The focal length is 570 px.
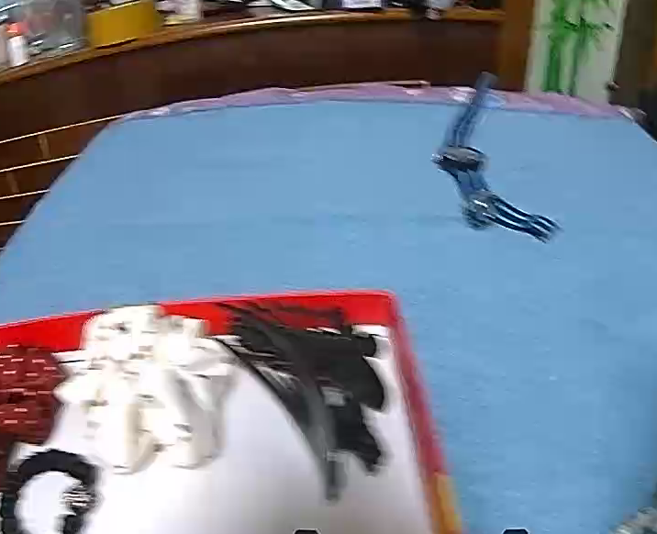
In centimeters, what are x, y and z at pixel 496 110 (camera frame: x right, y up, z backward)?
(18.6, 18.9, -62.2)

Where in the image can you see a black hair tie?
(47, 508)

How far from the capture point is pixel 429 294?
33.3 cm

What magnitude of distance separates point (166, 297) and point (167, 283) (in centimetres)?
1.6

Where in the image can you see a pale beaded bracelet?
(643, 531)

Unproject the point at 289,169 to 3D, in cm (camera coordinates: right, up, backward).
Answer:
(-3.5, 8.6, -48.9)

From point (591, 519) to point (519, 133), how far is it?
447mm

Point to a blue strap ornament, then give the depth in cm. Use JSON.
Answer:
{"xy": [471, 173], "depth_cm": 45.8}

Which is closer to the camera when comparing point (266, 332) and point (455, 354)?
point (266, 332)

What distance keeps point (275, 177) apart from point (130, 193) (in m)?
0.130

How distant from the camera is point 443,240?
0.383 m

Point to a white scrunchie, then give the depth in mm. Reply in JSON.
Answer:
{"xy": [152, 384], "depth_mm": 212}

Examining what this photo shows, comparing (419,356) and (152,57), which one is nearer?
(419,356)

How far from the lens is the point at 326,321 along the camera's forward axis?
25.4cm

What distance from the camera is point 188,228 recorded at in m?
0.418

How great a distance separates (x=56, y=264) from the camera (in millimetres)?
398

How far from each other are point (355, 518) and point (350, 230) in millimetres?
230

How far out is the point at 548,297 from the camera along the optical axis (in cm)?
32.8

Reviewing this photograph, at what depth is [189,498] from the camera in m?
0.214

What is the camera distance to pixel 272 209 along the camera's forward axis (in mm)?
429

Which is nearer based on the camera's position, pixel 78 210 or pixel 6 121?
pixel 78 210
